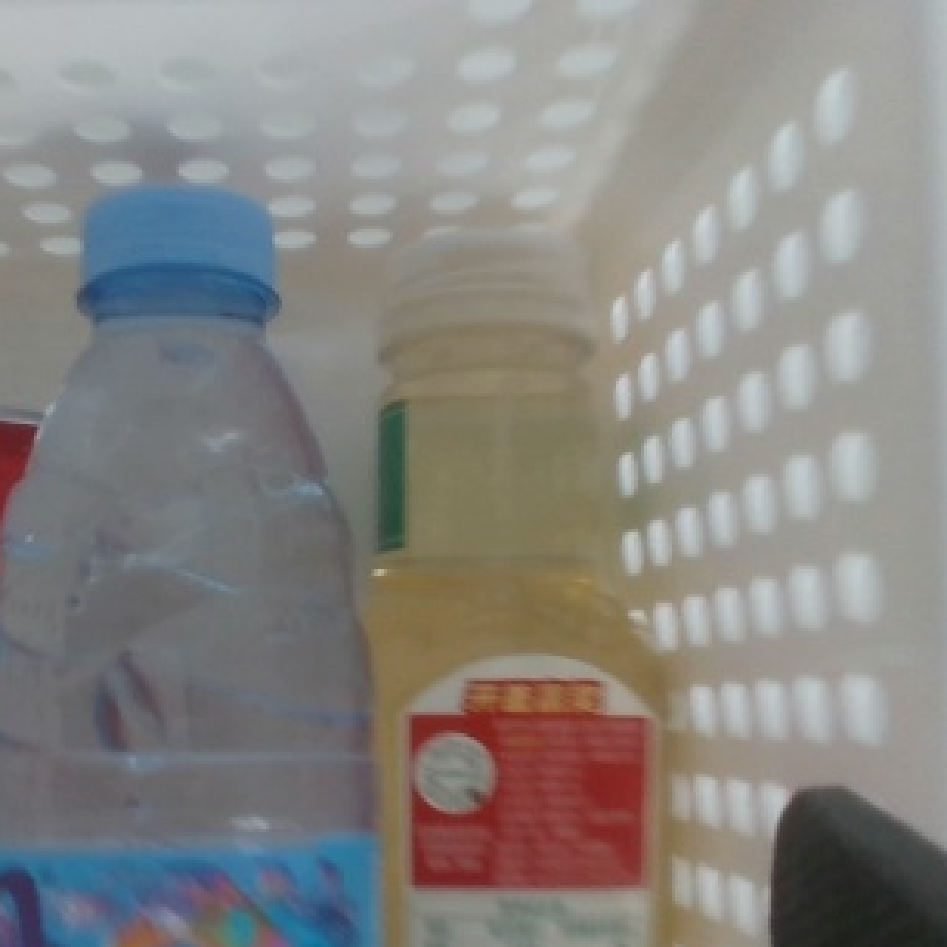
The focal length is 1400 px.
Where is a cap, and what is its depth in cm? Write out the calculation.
Position in the image: (502, 276)
Edge pixels: (383, 292), (587, 285)
Apparent size = sqrt((587 - 383)**2 + (292 - 285)**2) = 204 px
True size ~ 3.8 cm
Distance = focal length * true size / apparent size = 1400 * 3.8 / 204 = 26.1 cm
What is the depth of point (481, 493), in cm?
25.0
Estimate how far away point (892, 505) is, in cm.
17.3
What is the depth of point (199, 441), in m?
0.21
